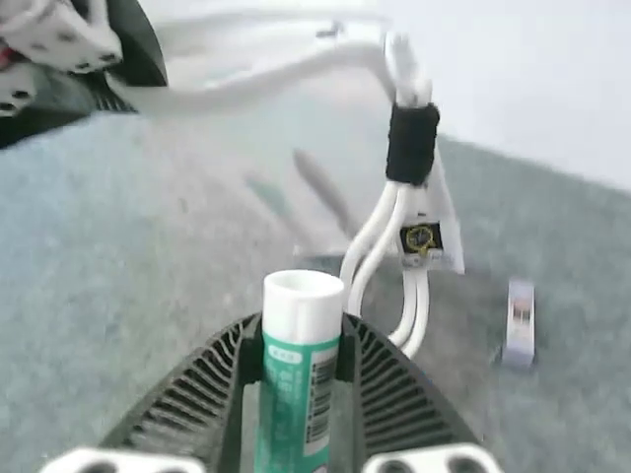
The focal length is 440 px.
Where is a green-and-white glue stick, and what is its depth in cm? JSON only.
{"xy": [296, 365], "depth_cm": 11.2}
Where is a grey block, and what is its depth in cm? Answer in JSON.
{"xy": [519, 319], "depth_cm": 26.8}
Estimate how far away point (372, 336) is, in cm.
11.5
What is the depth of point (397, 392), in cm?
9.4
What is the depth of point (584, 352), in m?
0.259
